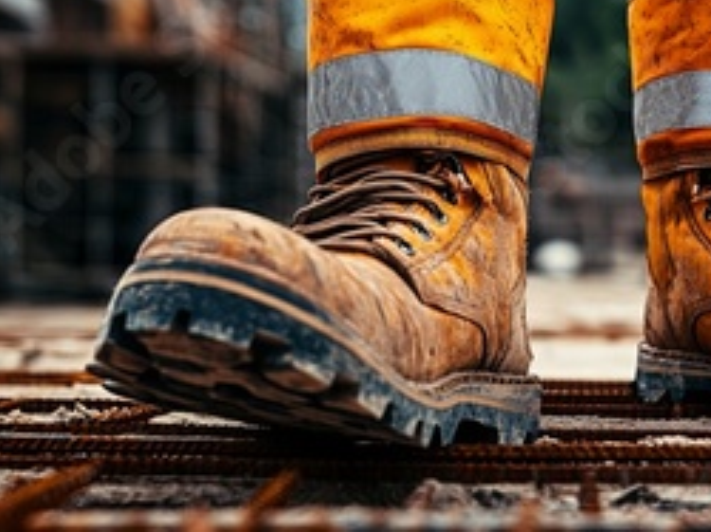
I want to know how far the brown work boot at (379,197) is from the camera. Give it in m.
1.183 m
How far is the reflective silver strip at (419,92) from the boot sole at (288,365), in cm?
24.5 cm
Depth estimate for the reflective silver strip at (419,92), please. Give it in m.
1.198 m
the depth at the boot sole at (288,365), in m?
1.002 m
